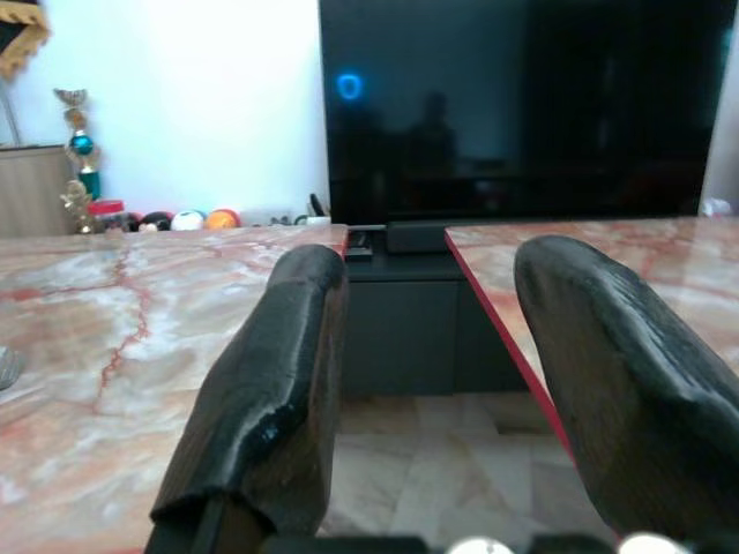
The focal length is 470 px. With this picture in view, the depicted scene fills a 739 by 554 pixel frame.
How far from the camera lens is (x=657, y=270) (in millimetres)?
628

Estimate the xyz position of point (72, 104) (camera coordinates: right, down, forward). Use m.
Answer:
(-0.887, -0.503, 1.369)

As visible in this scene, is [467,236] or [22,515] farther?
[467,236]

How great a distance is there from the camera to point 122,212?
133.7cm

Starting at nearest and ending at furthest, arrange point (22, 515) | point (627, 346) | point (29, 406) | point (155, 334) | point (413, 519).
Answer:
point (627, 346) → point (22, 515) → point (29, 406) → point (155, 334) → point (413, 519)

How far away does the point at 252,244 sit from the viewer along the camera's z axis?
793 mm

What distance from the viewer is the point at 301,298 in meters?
0.072

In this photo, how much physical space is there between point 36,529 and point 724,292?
2.202 feet

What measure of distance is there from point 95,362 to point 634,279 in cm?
44.4

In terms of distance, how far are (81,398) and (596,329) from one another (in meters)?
0.390

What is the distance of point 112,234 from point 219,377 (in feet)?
3.206

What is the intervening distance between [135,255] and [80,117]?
3.005 ft

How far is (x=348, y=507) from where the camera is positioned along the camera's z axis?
116.6cm

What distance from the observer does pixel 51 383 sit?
1.230 feet

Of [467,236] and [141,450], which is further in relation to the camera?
[467,236]

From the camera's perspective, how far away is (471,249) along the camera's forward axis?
0.754 meters

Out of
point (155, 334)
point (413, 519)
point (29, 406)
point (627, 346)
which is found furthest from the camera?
point (413, 519)

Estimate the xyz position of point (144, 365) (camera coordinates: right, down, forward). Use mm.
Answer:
(-194, 79, 398)

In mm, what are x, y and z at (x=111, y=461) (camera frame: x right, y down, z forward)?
(-159, 116, 283)

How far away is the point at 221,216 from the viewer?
142.4cm

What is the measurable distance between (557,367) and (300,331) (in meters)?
0.049

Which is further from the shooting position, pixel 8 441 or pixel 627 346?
pixel 8 441

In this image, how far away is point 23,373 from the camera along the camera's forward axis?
393mm
